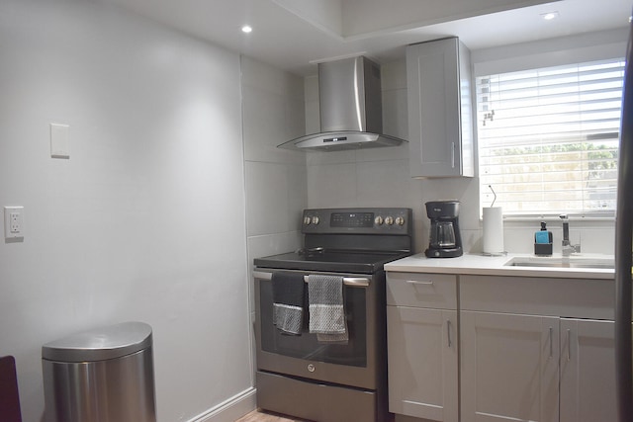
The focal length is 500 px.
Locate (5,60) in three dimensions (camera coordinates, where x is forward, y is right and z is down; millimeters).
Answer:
(1759, -1094, -529)

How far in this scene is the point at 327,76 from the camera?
314 cm

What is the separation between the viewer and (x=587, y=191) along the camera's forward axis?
2.79 meters

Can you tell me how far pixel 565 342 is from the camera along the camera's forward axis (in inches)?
87.3

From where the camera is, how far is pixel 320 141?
118 inches

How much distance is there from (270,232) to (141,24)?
1.43m

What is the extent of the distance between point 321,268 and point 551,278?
113 centimetres

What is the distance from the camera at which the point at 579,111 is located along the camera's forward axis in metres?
2.78

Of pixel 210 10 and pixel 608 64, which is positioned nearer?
pixel 210 10

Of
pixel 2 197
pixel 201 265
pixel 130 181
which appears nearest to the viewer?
pixel 2 197

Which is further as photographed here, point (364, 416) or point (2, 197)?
point (364, 416)

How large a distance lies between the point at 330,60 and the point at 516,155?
1270mm

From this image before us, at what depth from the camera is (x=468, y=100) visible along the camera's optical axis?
292 centimetres

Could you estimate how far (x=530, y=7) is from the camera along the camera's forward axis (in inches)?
90.8

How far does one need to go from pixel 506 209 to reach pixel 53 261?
2.42 metres

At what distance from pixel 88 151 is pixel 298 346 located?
151 centimetres

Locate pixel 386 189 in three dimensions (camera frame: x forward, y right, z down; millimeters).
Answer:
(3299, 460, -143)

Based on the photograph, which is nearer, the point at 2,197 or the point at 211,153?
the point at 2,197

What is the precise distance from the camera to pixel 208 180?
2699mm

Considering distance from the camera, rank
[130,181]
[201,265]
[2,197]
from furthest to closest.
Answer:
[201,265] → [130,181] → [2,197]

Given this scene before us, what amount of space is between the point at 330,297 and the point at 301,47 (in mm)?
1431

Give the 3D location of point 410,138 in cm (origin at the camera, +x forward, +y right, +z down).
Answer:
(290, 55, -42)

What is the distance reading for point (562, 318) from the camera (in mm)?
2225
